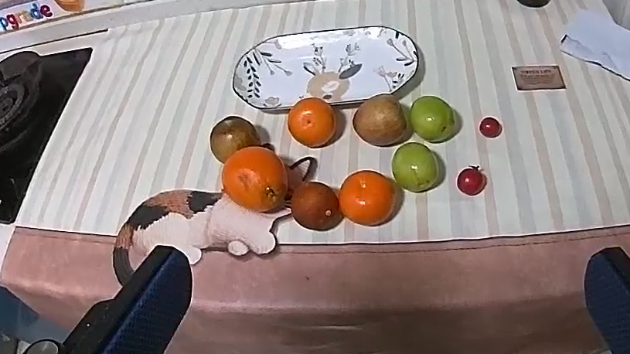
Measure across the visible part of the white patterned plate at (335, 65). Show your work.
Real size ≈ 27.9 cm
Edge pixels: (233, 77), (418, 60)
Apparent size = √((418 − 233)² + (77 − 60)²) = 186 px
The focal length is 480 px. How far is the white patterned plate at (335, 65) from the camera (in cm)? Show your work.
Depth = focal length × real size ÷ apparent size = 480 × 27.9 ÷ 186 = 72.0 cm
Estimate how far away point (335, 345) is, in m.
0.532
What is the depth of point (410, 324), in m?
0.492
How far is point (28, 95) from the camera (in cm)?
72.7
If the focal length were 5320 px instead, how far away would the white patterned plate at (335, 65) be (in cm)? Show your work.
Depth = focal length × real size ÷ apparent size = 5320 × 27.9 ÷ 186 = 798.0 cm
